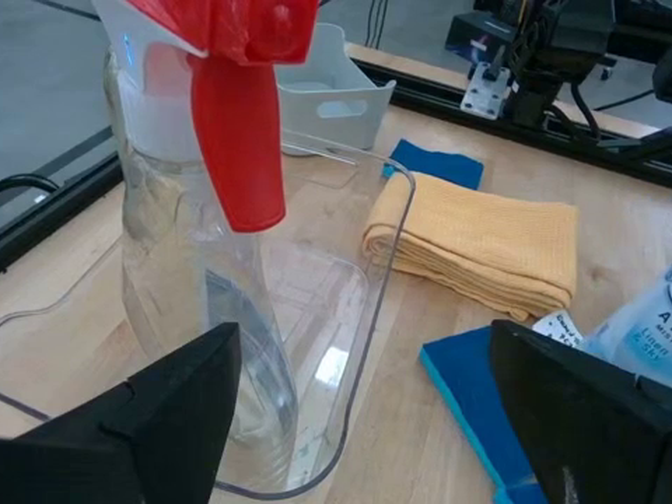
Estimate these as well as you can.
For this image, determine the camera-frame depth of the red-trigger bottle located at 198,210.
~5.1 in.

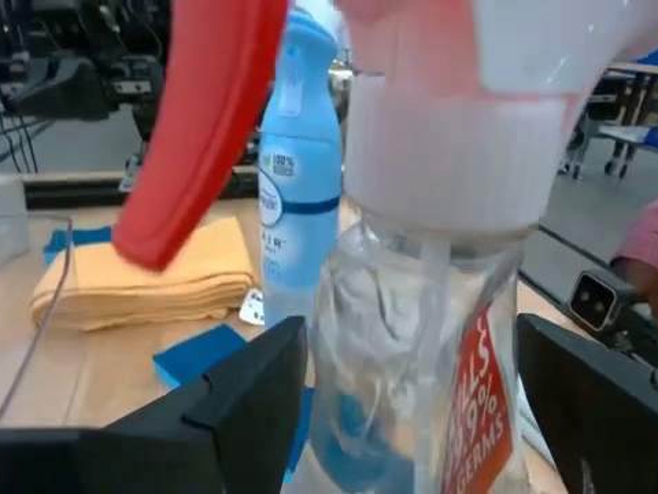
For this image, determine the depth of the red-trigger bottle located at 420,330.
~3.3 in.

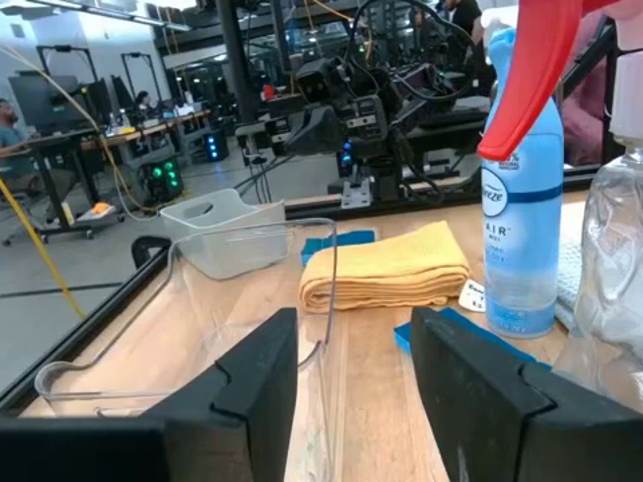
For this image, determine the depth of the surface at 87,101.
~173.4 in.

